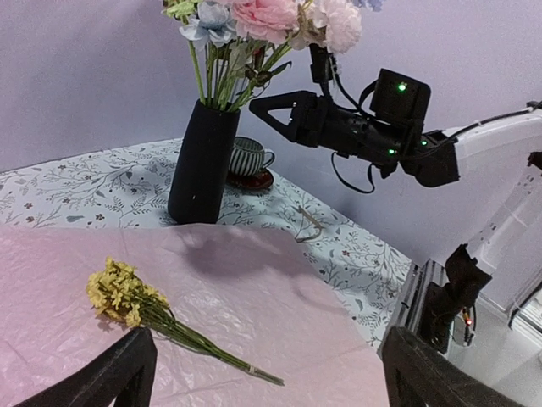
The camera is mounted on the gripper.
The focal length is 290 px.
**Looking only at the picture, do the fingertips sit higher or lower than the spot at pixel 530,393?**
higher

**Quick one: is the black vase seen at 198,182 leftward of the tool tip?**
yes

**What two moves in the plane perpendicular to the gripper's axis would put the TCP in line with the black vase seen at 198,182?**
left 11.4 cm, then down 8.4 cm

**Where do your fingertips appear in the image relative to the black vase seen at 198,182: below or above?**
below

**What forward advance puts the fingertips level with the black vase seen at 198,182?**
roughly 35.9 cm

